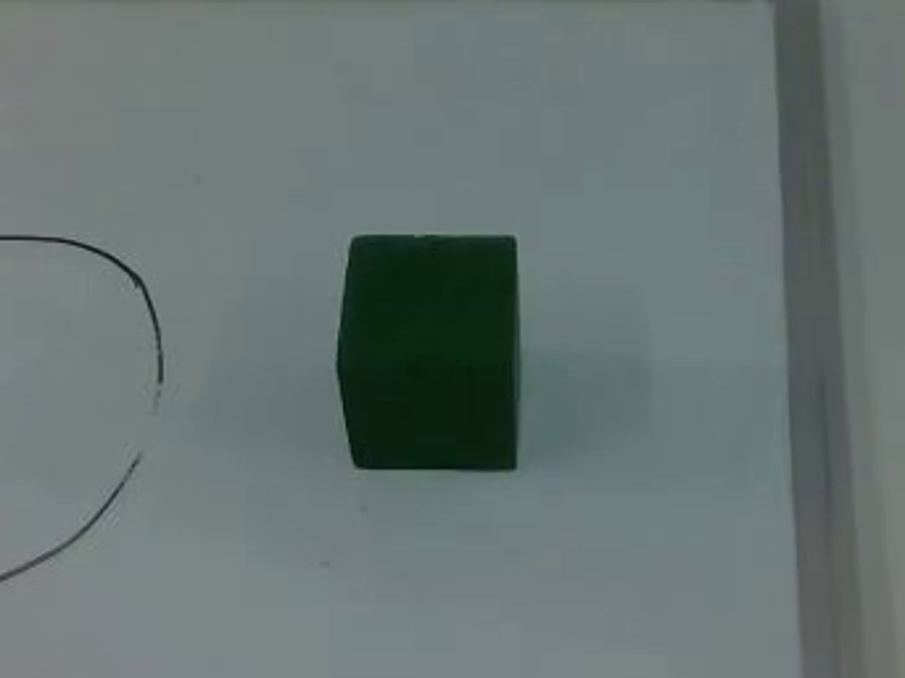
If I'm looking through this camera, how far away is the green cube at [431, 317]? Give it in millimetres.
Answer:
437 millimetres
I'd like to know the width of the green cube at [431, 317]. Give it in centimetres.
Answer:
4.8 centimetres
